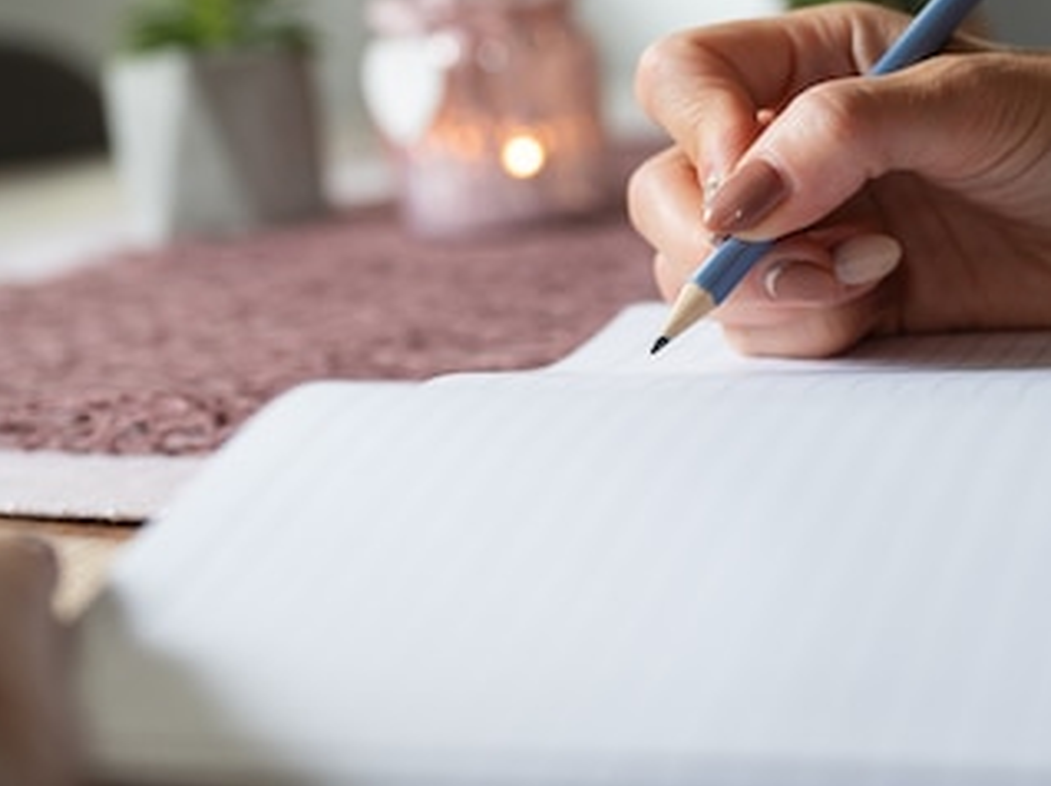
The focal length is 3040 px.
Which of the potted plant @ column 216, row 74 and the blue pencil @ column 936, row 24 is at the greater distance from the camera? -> The potted plant sits farther back.
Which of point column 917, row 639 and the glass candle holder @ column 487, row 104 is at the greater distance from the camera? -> The glass candle holder @ column 487, row 104 sits farther back.
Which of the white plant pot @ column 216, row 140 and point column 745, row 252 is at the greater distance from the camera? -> The white plant pot @ column 216, row 140 sits farther back.
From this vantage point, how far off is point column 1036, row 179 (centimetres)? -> I'd say 67.1 cm.
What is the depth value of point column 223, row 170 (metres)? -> 1.048 m from the camera.
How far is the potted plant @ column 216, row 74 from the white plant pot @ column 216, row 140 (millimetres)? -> Around 25 mm.
